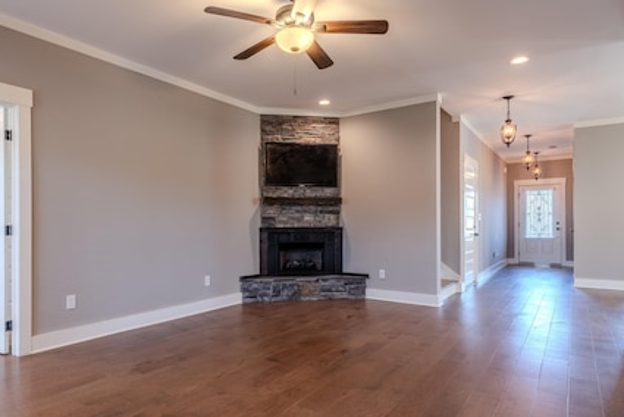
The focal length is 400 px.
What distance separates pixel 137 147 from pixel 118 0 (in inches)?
59.8

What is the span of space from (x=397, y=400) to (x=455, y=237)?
187 inches

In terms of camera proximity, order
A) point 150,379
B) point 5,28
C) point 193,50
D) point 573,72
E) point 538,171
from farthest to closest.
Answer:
1. point 538,171
2. point 573,72
3. point 193,50
4. point 5,28
5. point 150,379

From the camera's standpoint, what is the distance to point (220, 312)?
16.0 feet

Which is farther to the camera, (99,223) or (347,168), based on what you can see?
(347,168)

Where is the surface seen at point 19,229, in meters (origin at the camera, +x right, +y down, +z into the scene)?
(-2.47, 0.19, 3.26)

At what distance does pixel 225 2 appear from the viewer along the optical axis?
3130 millimetres

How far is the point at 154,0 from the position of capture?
3084 mm

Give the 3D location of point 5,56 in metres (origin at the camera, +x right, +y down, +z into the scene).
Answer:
(-2.50, -1.22, 3.27)

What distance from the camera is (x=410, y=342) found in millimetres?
3597

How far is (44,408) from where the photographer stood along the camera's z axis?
2.21 meters

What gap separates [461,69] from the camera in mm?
4643

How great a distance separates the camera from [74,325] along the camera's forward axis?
3559mm

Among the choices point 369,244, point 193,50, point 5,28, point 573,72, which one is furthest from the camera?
point 369,244

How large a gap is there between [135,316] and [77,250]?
94 centimetres

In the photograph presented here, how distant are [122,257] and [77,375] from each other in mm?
1465

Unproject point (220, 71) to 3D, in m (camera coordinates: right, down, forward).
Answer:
(-1.01, -1.49, 4.50)

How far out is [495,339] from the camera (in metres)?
3.70

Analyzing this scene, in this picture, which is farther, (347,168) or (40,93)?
(347,168)

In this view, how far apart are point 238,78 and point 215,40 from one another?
1005 mm

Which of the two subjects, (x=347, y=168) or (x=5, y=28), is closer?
(x=5, y=28)

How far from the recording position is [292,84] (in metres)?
5.01

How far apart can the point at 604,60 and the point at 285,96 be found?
3551 mm
